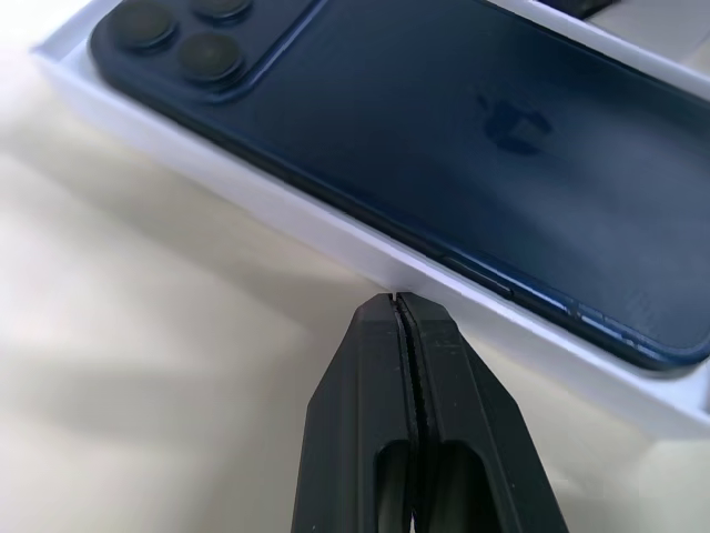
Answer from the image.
the white box at pixel (332, 222) camera distance (cm)	9
point (129, 202) z-depth (cm)	11
front-most of point (599, 52), point (208, 470)	point (208, 470)
point (553, 324) camera distance (cm)	9
estimated 3D distance, point (624, 473) to the white box at pixel (332, 222) (cm)	9
range to point (624, 473) (cm)	10
point (701, 84) camera range (cm)	11
